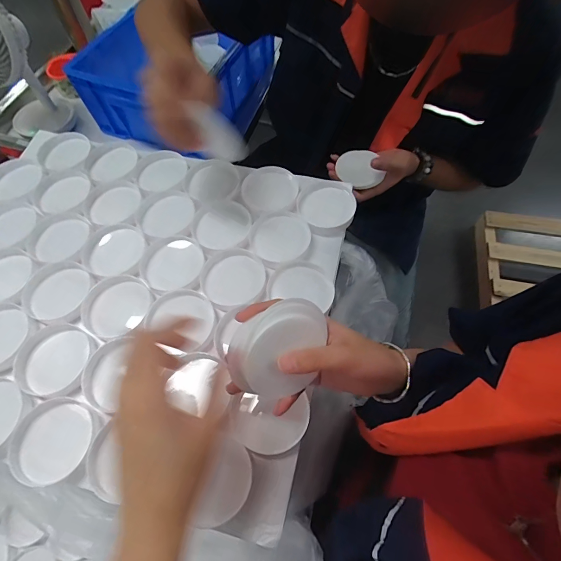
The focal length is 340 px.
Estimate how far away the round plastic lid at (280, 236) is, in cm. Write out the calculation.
Opposite edges: (250, 239), (311, 239)
True size: about 7.8 cm
Size in the image = 311 - 250 = 61 px
Distance = focal length * true size / size in the image = 340 * 7.8 / 61 = 43.5 cm
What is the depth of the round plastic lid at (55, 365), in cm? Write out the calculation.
Opposite edges: (70, 324), (35, 397)
True size: about 8.9 cm
Size in the image = sqrt((70 - 35)^2 + (397 - 324)^2) = 81 px
Distance = focal length * true size / size in the image = 340 * 8.9 / 81 = 37.4 cm
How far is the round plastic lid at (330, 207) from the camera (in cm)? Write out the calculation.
Opposite edges: (297, 207), (356, 207)
True size: about 7.9 cm
Size in the image = 356 - 297 = 59 px
Distance = focal length * true size / size in the image = 340 * 7.9 / 59 = 45.5 cm
